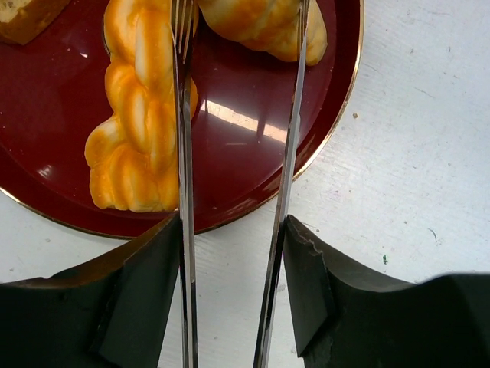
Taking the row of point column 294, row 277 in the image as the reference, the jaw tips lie above it.
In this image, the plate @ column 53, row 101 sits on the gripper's left.
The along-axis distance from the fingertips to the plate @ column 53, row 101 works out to 4.3 inches.
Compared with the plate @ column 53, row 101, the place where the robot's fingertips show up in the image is lower.
